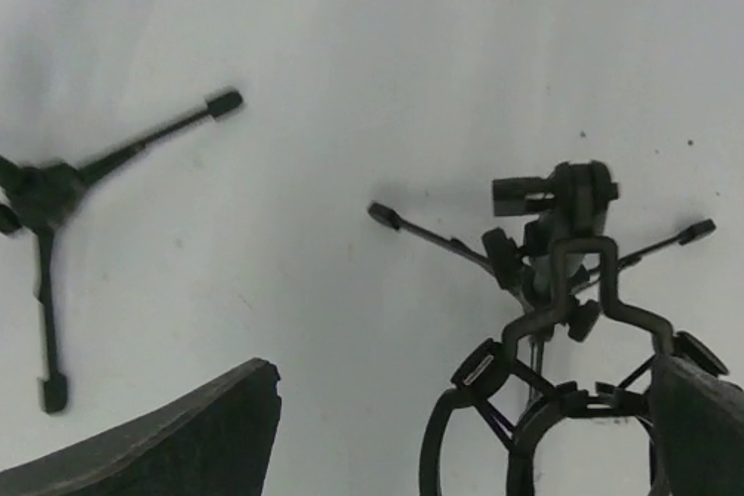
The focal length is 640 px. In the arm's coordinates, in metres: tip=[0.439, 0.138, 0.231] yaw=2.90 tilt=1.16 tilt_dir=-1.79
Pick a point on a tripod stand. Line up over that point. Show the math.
Tripod stand: at (46, 188)
Where the gripper would land: (470, 390)
Gap right in the picture ~ -0.241 m
Gap up in the picture ~ 0.128 m
Picture right, in the arm's axes = (cos(yaw), sin(yaw)) = (cos(2.90), sin(2.90)) = (-0.971, 0.239)
Picture up, in the arm's axes = (-sin(yaw), cos(yaw)) = (-0.239, -0.971)
Move = gap right * picture right + gap up * picture up = -0.241 * (-0.971, 0.239) + 0.128 * (-0.239, -0.971) = (0.203, -0.182) m
Target = tip + move = (0.439, 0.138) + (0.203, -0.182) = (0.642, -0.044) m
Distance to move = sqrt(0.203**2 + (-0.182)**2) = 0.273 m
Already lined up (within 0.02 m)? 0.273 >= 0.02, so no
